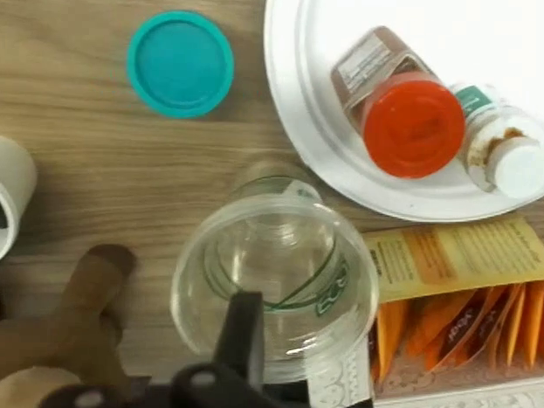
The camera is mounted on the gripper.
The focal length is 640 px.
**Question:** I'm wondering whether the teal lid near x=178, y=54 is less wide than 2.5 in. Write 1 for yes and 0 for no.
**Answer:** 1

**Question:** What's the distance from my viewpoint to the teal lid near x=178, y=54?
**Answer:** 30.7 cm

